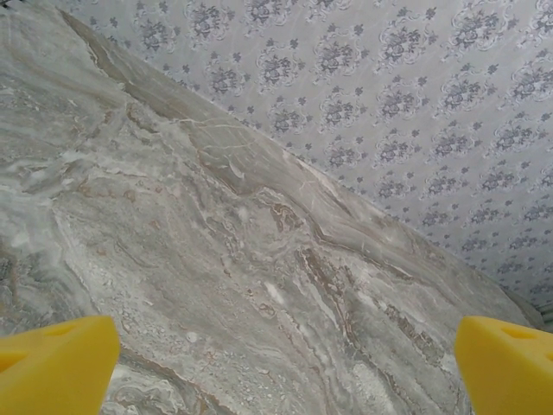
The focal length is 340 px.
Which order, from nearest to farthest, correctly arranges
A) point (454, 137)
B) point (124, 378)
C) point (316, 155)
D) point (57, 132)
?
point (124, 378) < point (57, 132) < point (454, 137) < point (316, 155)

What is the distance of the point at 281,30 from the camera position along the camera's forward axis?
457 mm

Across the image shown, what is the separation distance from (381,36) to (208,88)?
26.7cm

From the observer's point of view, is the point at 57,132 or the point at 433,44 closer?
the point at 57,132

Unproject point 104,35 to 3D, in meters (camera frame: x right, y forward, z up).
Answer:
(-0.265, 0.502, 0.259)

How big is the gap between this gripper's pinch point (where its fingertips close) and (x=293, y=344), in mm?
319

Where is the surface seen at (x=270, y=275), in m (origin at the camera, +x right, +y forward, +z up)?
(-0.012, 0.422, -0.083)

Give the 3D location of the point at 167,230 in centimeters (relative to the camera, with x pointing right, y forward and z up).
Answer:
(-12.6, 37.7, -2.5)

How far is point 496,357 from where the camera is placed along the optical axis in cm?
7.6

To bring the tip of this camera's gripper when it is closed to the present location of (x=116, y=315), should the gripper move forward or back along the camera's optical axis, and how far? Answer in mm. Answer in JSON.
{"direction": "forward", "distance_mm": 213}

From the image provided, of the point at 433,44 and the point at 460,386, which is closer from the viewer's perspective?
the point at 433,44

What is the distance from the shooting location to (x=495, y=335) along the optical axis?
0.076m

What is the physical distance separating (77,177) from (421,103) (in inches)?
18.15

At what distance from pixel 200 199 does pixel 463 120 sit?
0.401 metres

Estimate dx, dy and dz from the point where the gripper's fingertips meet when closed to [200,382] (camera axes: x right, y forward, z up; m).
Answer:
(-0.076, 0.222, -0.128)

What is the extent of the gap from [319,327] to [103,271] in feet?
0.833

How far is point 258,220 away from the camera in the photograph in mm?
459

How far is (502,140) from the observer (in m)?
0.515

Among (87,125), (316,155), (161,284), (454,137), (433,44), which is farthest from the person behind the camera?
(316,155)

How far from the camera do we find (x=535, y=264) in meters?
0.699

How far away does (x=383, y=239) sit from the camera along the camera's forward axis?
0.588 meters

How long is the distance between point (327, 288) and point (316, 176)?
0.201 meters

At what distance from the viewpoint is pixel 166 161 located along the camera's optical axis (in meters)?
0.427

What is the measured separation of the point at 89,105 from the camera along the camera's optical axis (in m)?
0.408

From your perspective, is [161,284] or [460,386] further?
[460,386]

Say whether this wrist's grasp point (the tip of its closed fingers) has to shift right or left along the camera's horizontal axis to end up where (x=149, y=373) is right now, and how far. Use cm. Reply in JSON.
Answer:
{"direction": "left", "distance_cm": 11.7}
